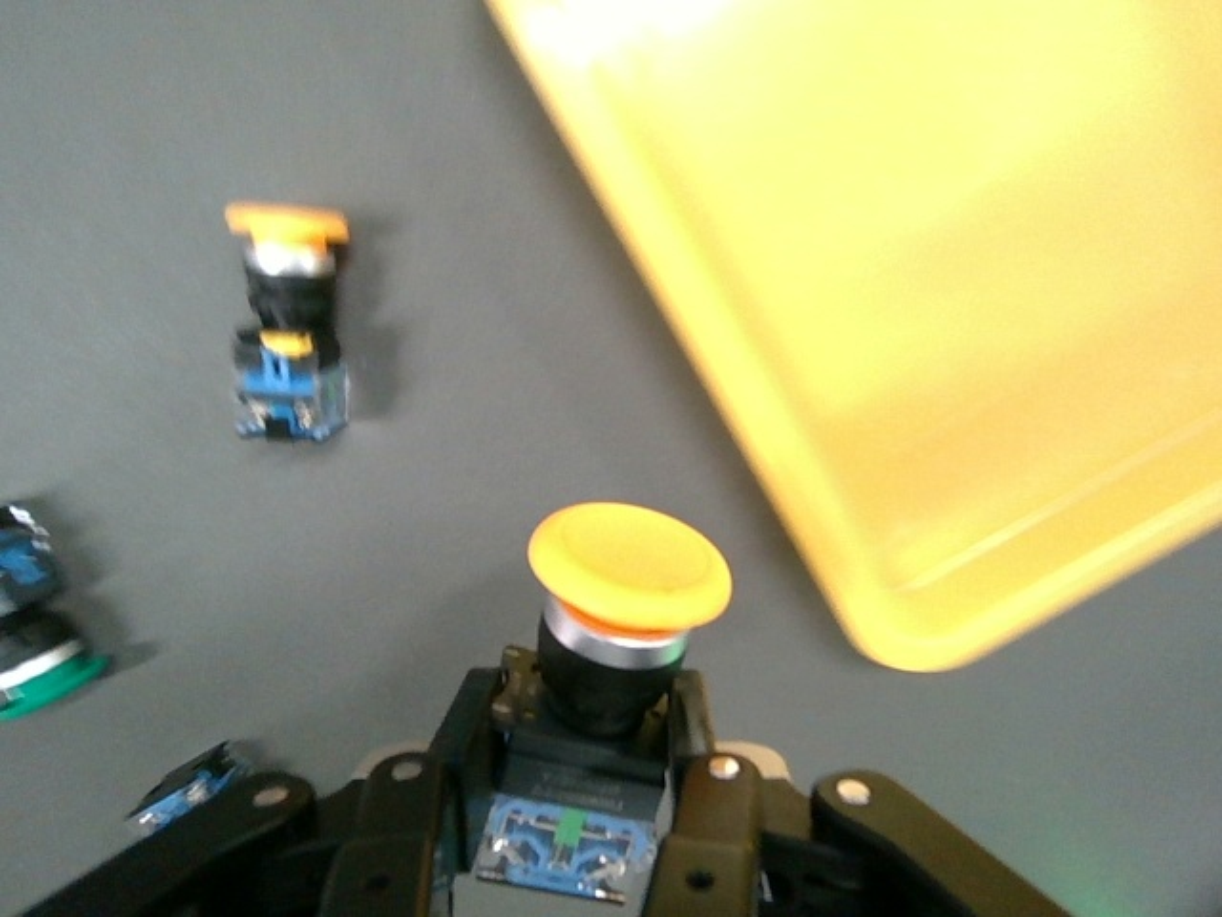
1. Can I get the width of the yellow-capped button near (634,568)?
39 mm.
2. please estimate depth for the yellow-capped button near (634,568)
139 mm.
